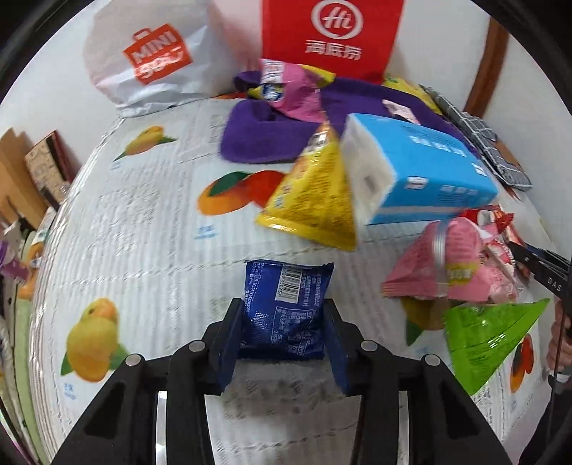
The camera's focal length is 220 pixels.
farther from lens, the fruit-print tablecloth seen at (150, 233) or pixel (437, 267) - the fruit-print tablecloth seen at (150, 233)
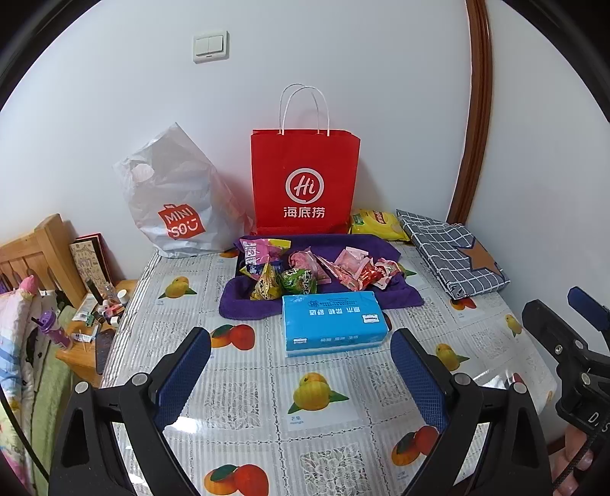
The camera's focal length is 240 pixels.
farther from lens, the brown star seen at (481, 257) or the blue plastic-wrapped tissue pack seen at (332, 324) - the brown star
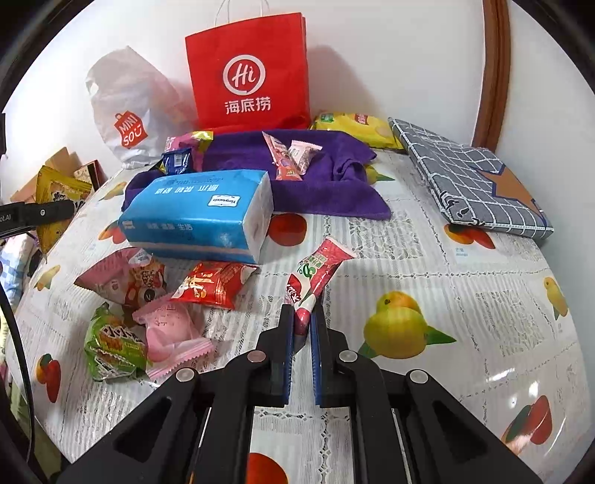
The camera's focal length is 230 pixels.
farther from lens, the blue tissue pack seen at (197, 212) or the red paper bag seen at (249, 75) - the red paper bag
